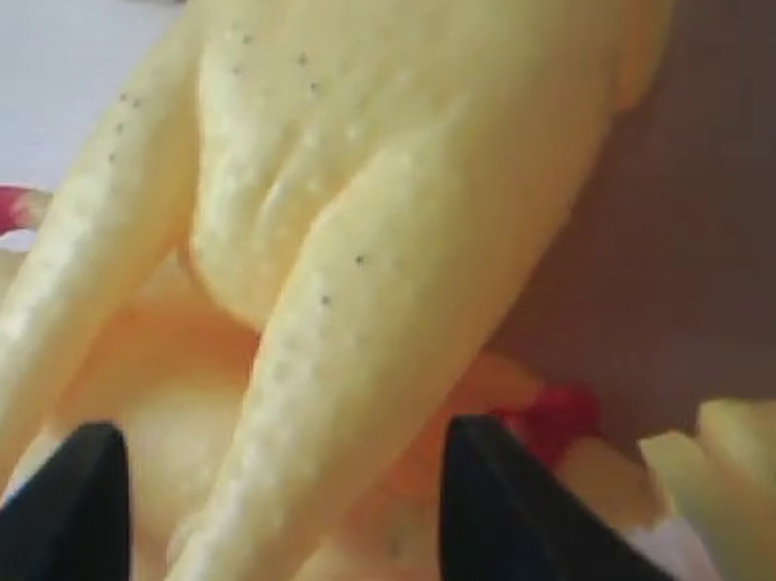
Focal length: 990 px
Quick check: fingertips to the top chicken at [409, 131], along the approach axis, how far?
4.7 centimetres.
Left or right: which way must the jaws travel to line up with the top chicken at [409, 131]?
Right.
